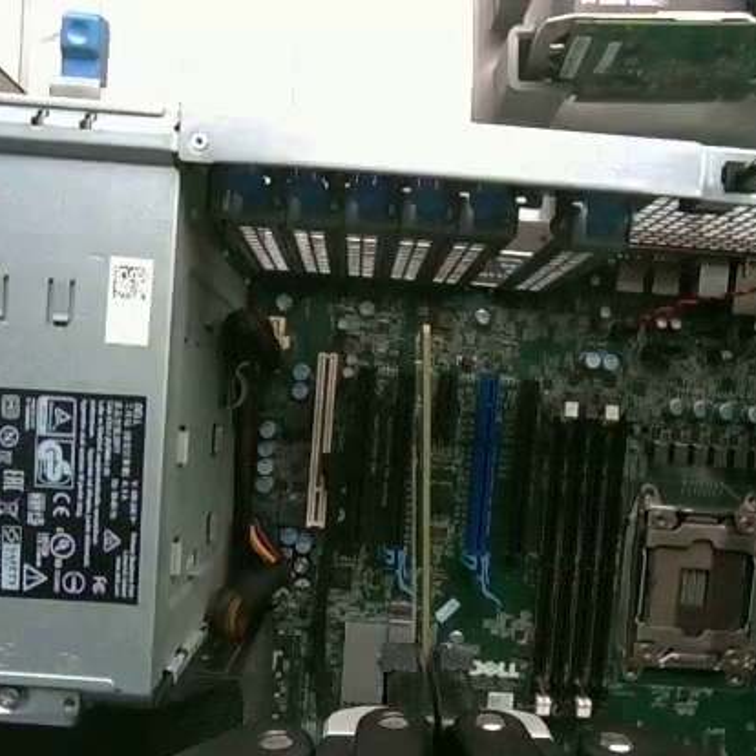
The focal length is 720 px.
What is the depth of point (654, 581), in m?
0.37
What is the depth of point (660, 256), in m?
0.34
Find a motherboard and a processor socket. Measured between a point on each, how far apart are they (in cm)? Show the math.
Motherboard: pixel (596, 488), depth ≈ 36.6 cm
Processor socket: pixel (696, 561), depth ≈ 36.8 cm
Offset across the image ≈ 6.5 cm
Depth offset = 36.8 - 36.6 = 0.2 cm
Total distance = √(offset across the image² + depth offset²) = √(6.5² + 0.2²) = 6.5 cm
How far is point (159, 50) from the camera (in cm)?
37.1
